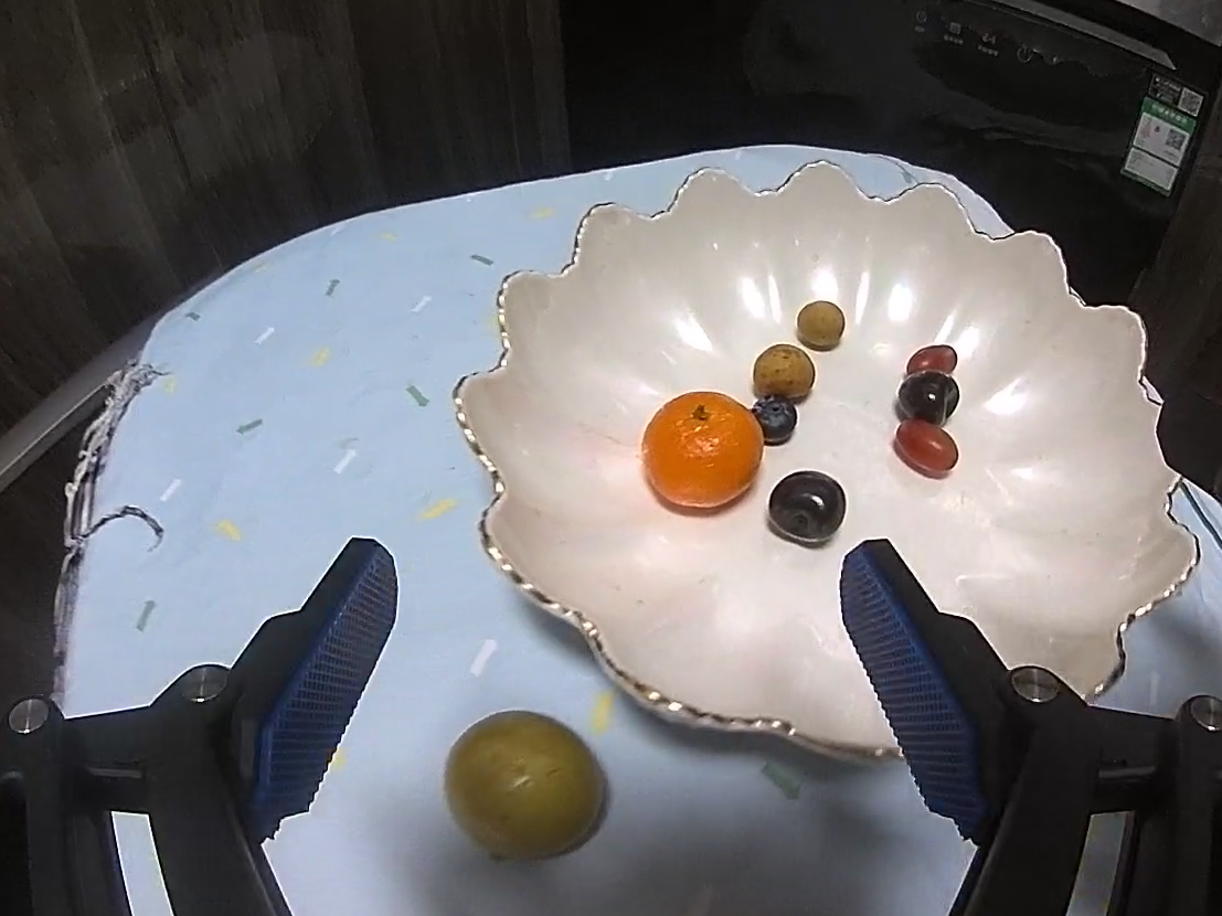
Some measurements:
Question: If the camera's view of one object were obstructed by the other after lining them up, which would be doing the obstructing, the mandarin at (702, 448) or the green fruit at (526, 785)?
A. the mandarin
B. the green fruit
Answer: B

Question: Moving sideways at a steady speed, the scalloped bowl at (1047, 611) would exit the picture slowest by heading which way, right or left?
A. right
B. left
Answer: B

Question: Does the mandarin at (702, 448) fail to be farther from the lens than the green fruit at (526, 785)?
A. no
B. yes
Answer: A

